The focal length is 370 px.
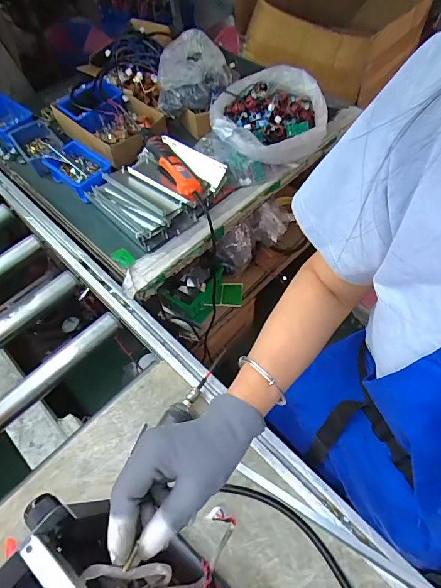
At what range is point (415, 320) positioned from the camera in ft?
0.83

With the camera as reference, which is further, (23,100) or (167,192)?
(23,100)

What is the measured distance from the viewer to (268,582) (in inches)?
19.54

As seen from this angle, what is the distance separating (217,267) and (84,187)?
45.2cm

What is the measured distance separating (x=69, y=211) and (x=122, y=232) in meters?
0.16

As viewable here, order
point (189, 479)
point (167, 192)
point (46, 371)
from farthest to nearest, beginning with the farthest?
point (167, 192)
point (46, 371)
point (189, 479)

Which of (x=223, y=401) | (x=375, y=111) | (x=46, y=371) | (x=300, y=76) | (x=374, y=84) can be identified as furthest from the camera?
(x=374, y=84)

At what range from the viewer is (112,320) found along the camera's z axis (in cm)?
73.7

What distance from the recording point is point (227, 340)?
128.8cm

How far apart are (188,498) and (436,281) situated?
0.780 feet

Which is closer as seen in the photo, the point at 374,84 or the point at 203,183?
the point at 203,183

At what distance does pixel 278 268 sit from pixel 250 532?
0.82 meters

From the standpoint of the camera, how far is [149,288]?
2.420ft

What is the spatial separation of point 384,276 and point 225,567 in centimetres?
45.9

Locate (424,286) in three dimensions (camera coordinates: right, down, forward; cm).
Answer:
(12.9, -0.5, 23.5)

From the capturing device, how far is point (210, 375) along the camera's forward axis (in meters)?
0.64

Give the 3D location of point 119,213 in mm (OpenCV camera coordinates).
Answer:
(-212, -167, 776)

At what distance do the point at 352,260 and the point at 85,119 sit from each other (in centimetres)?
91.2

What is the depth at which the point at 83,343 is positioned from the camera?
2.327 feet

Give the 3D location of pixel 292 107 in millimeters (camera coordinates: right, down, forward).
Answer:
(177, -460, 916)

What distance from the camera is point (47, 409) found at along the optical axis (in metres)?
0.87

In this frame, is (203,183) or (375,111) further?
(203,183)

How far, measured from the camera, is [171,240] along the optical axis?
776 millimetres
